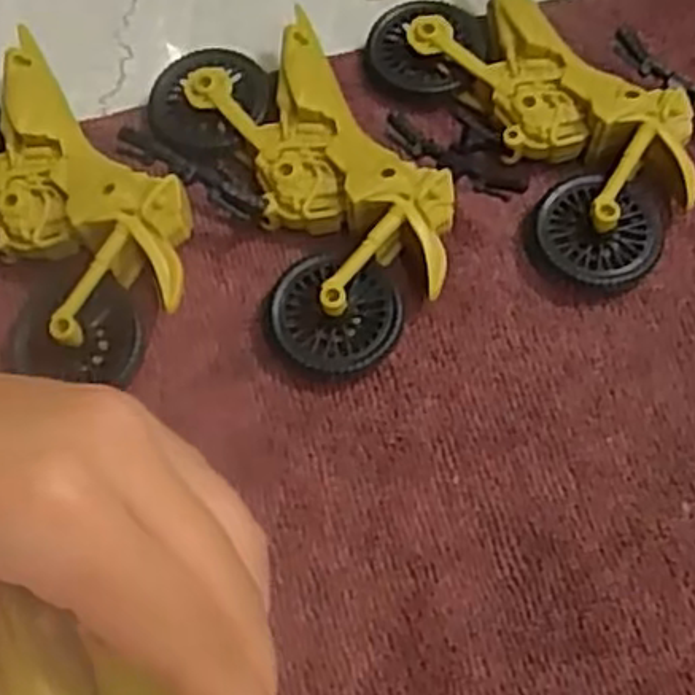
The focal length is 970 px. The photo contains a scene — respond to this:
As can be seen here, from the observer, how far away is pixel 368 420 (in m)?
0.268

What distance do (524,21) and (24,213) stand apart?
16.1 centimetres

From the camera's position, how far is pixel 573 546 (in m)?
0.253

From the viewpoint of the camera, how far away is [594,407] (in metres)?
0.271

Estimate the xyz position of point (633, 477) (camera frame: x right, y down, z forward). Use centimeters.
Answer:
(7.7, 3.5, 26.3)

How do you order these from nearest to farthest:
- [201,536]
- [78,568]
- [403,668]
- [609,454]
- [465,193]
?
[78,568] → [201,536] → [403,668] → [609,454] → [465,193]

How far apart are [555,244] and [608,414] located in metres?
0.052

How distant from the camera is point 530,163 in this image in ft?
0.985

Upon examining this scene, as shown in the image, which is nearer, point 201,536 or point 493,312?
point 201,536

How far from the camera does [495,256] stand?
290mm

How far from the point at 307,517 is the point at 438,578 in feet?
0.123

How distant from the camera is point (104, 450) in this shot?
0.183 m

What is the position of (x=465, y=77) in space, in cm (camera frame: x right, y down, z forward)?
(3.7, -8.5, 30.8)

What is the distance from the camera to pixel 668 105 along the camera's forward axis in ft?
0.952

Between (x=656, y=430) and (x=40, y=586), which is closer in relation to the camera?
(x=40, y=586)

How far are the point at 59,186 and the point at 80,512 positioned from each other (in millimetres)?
130

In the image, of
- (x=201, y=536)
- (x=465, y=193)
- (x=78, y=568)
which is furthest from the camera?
(x=465, y=193)

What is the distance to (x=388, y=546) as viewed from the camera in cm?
25.4

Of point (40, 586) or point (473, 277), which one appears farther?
point (473, 277)

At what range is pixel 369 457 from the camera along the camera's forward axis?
0.865 feet

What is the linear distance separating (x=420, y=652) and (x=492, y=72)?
0.567ft

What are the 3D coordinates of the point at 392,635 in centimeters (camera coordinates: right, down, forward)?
(1.1, 7.3, 24.4)

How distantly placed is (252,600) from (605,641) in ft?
0.321
